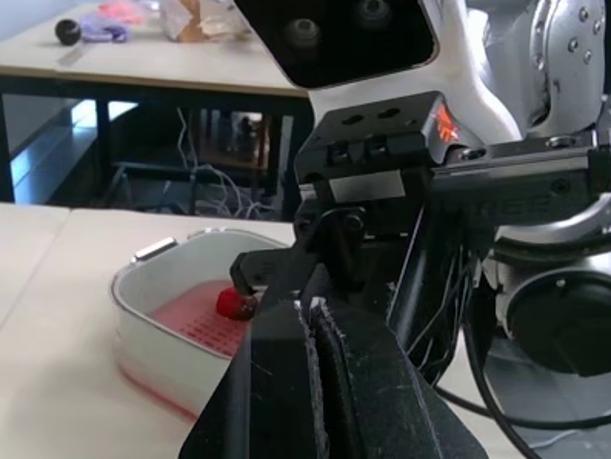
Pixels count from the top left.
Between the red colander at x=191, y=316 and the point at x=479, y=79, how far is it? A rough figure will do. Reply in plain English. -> A string stretched from the point at x=479, y=79 to the red colander at x=191, y=316 would measure 0.33m.
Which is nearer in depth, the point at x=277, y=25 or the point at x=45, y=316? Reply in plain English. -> Looking at the point at x=277, y=25 and the point at x=45, y=316, the camera sits closer to the point at x=277, y=25.
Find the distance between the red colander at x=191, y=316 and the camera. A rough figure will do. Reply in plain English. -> Seen from the camera, the red colander at x=191, y=316 lies at a depth of 0.45m.
